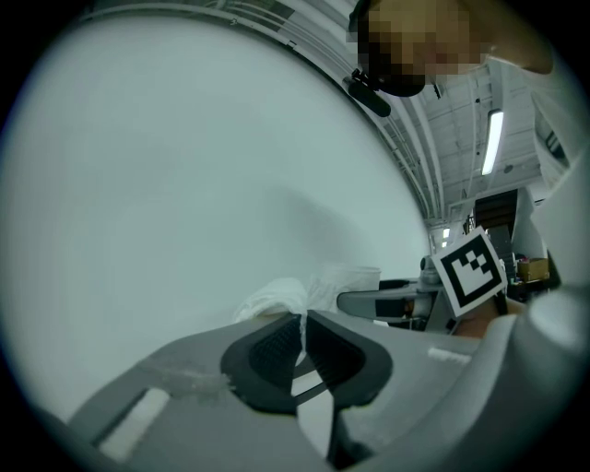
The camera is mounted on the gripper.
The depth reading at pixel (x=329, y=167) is 39.9 centimeters.
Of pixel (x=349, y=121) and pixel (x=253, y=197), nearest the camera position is pixel (x=253, y=197).
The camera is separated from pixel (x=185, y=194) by 16.5 centimeters.
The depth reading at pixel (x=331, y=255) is 32.6 centimeters.
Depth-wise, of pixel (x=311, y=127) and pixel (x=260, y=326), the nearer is pixel (x=260, y=326).
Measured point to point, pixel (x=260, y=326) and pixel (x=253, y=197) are 20.7 centimeters apart.
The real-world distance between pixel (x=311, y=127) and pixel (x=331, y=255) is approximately 41.8 centimeters.
